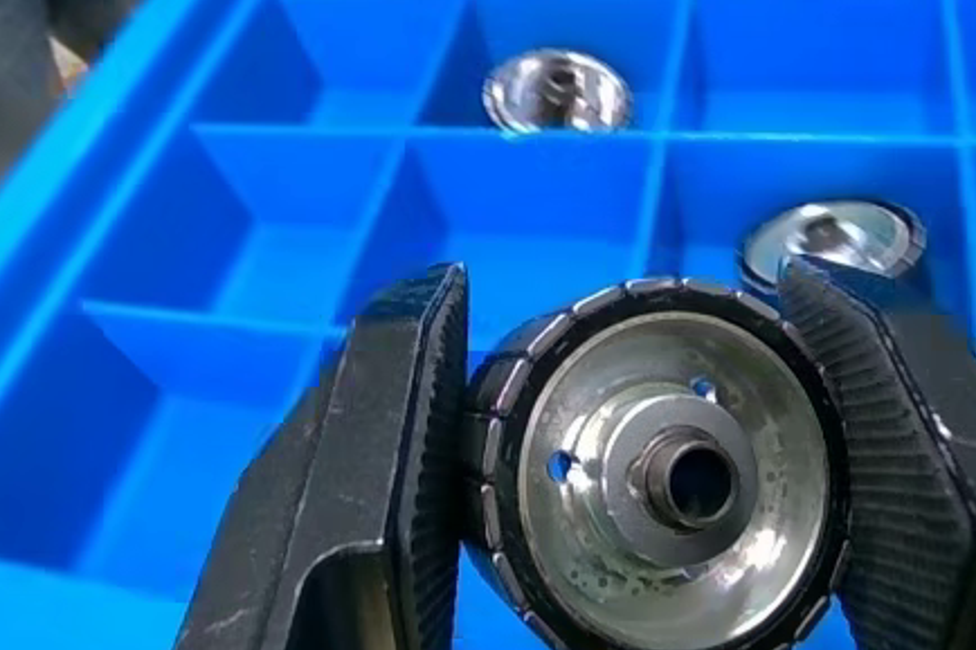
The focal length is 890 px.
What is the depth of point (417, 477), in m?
0.065
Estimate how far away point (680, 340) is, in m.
0.085
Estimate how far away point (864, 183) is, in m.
0.162
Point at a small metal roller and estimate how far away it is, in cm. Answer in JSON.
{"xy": [657, 448], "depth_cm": 7.8}
